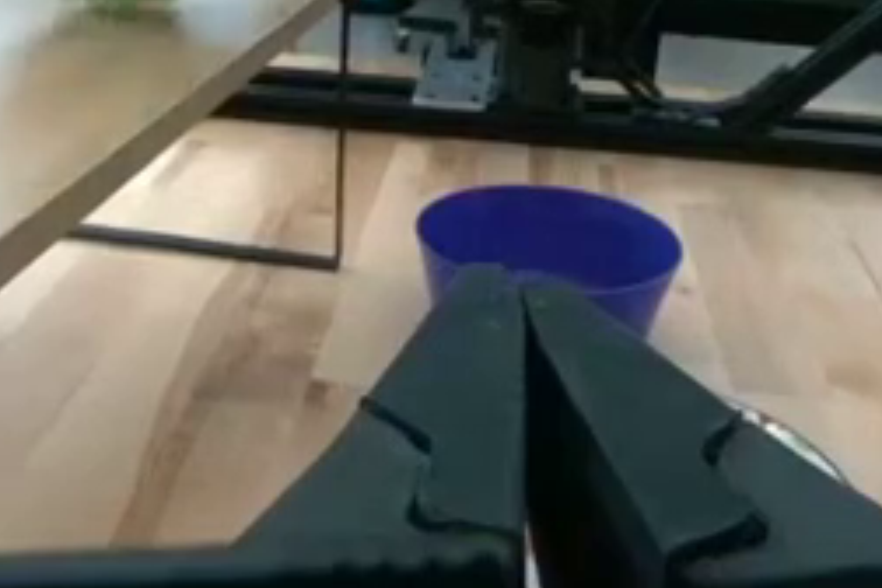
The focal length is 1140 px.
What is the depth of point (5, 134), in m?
0.28
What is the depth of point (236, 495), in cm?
39.4
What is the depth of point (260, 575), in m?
0.04
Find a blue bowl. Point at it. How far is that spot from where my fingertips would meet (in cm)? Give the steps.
Where the fingertips would meet: at (532, 329), depth: about 11.0 cm
Blue bowl: at (551, 232), depth: about 56.3 cm
Forward = object depth - fingertip depth = 56.3 - 11.0 = 45.3 cm
Right of the fingertips: about 5.1 cm
Down from the fingertips: about 3.1 cm
Distance = sqrt(forward^2 + right^2 + down^2) = sqrt(45.3^2 + 5.1^2 + 3.1^2) = 45.7 cm
